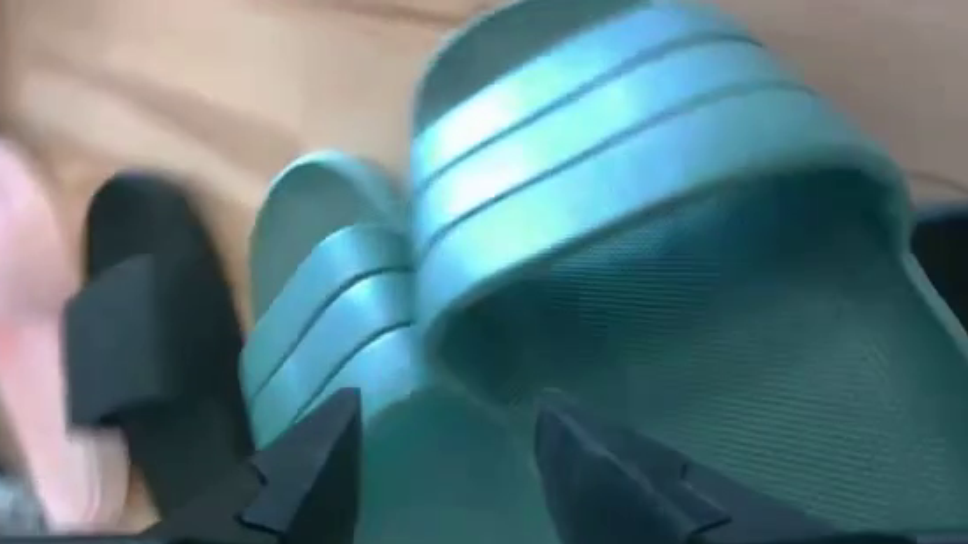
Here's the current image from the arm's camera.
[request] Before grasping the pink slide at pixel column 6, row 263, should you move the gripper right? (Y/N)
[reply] N.
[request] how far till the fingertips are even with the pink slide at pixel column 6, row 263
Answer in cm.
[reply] 23.2
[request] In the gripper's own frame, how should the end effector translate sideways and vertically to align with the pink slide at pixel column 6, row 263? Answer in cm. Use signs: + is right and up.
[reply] (-25.0, -3.2)
